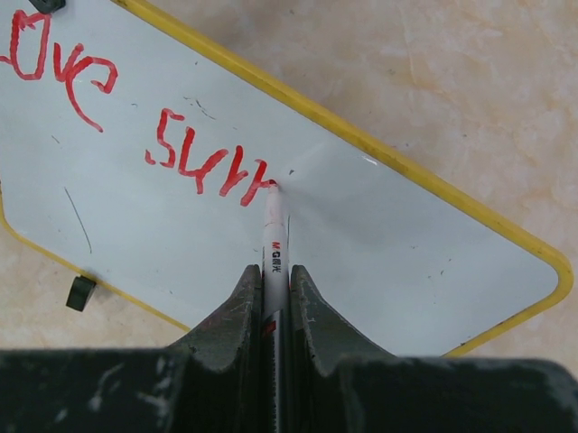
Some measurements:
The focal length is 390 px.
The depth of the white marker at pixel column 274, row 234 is 0.152 meters.
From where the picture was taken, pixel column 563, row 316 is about 0.357 meters away.
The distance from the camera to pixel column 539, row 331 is 0.355 meters.
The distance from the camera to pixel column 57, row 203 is 0.252 meters.
